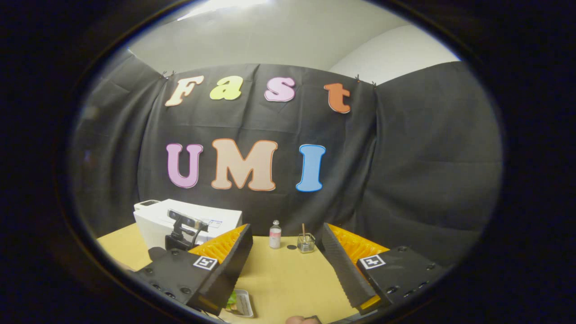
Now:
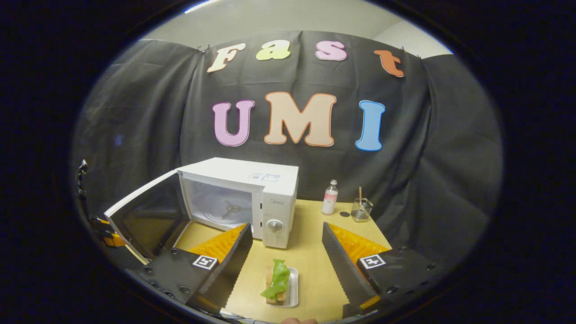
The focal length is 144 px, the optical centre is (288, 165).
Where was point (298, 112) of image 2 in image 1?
[241, 159]
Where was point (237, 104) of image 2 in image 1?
[188, 147]
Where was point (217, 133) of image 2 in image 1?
[170, 174]
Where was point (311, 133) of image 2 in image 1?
[254, 179]
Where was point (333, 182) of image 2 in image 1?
[275, 222]
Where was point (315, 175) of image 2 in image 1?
[259, 217]
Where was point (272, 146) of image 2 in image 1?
[219, 190]
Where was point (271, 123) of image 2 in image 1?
[217, 170]
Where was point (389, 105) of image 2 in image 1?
[331, 144]
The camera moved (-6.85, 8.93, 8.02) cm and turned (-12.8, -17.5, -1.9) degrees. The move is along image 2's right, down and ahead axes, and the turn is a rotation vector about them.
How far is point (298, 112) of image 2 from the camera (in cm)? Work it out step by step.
Same point in image 1: (241, 159)
Lens distortion: too large to triangulate
Depth by eye ≈ 69.6 cm
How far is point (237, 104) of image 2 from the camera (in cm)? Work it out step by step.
Same point in image 1: (188, 147)
Lens distortion: too large to triangulate
Depth by eye ≈ 73.7 cm
